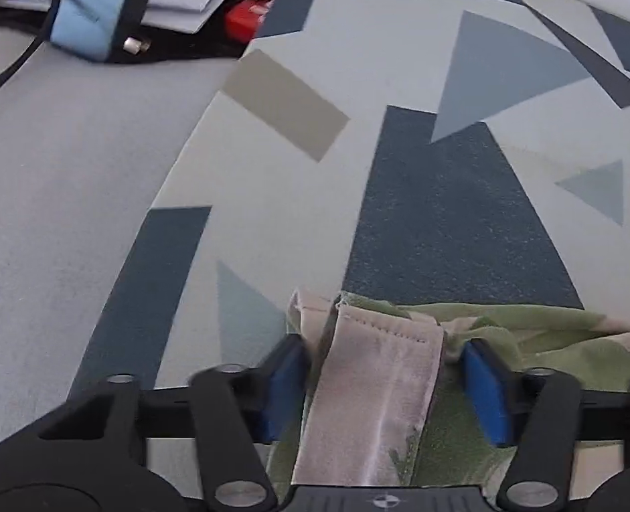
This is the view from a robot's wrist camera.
> Is the separation between point <216, 177> and the camera under 15 cm?
no
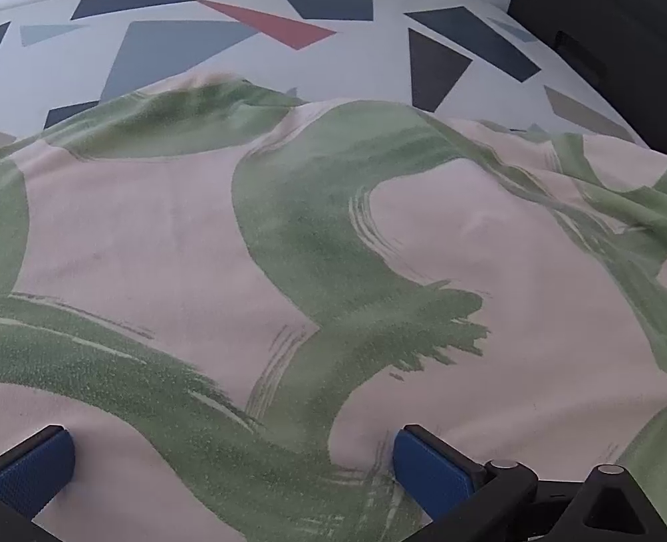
> Is the separation between point <93, 51> and the camera under 20 cm?
no
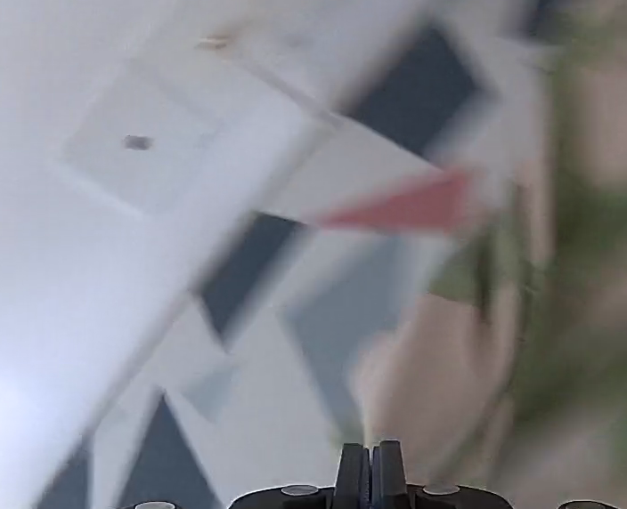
> Is the separation between point <267, 77> and the camera under 93 cm?
yes
